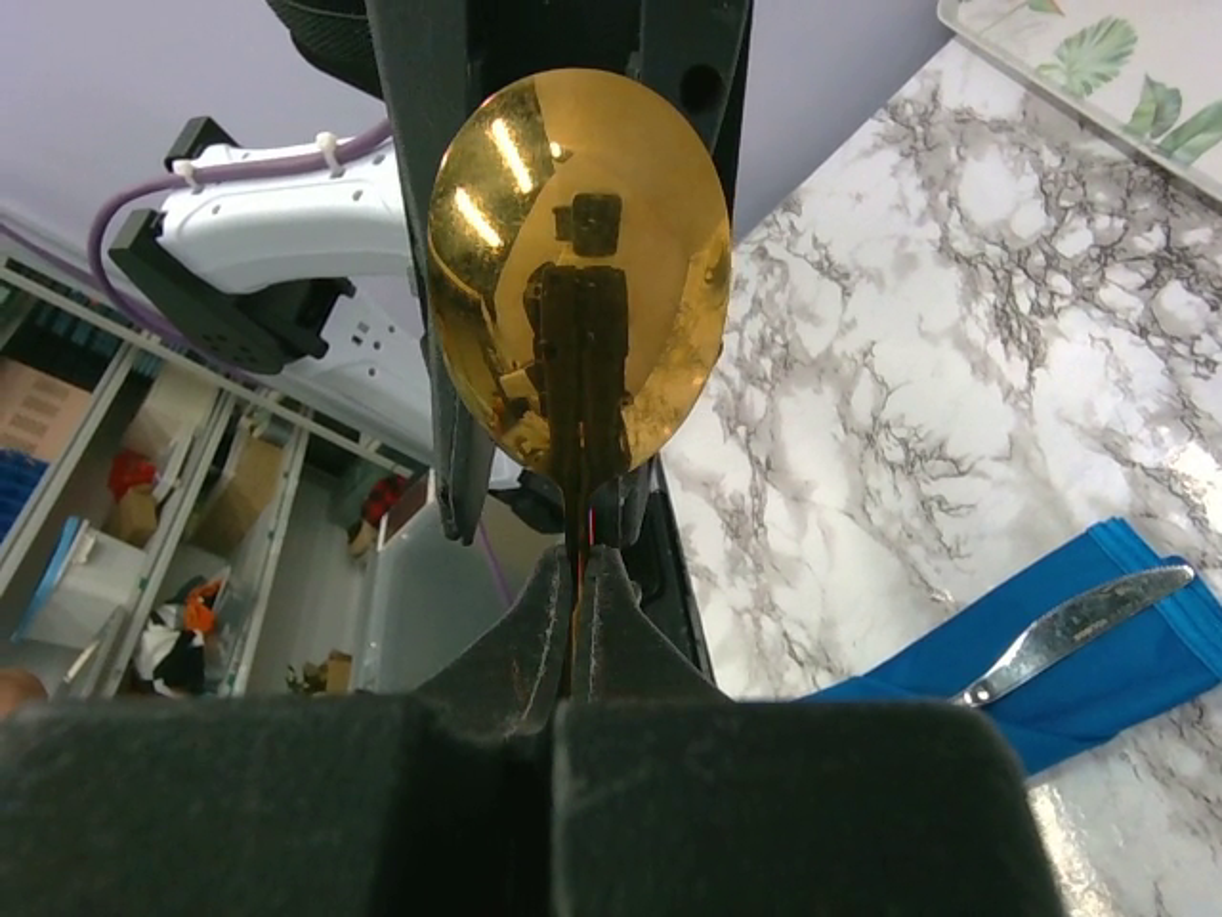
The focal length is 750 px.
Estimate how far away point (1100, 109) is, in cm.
50.1
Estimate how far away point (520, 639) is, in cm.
9.5
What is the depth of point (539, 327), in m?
0.101
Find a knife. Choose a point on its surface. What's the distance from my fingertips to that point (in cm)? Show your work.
Where the fingertips would meet: at (585, 561), depth: about 14.9 cm
Knife: at (1100, 610), depth: about 36.3 cm
Forward = object depth - fingertip depth = 36.3 - 14.9 = 21.4 cm
Right of the fingertips: about 24.3 cm
Down from the fingertips: about 5.3 cm
Distance = sqrt(forward^2 + right^2 + down^2) = sqrt(21.4^2 + 24.3^2 + 5.3^2) = 32.8 cm
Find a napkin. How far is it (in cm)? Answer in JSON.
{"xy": [1159, 660], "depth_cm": 33.4}
